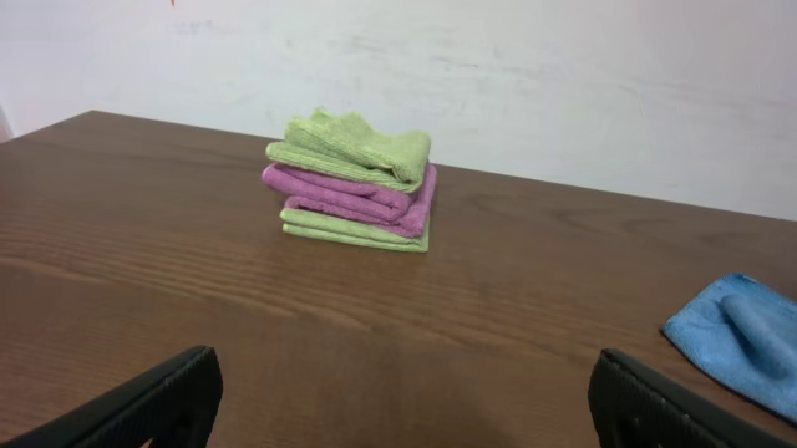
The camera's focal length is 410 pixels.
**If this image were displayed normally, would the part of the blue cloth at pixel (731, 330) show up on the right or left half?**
right

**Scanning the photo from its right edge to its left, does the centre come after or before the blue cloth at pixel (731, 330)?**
after

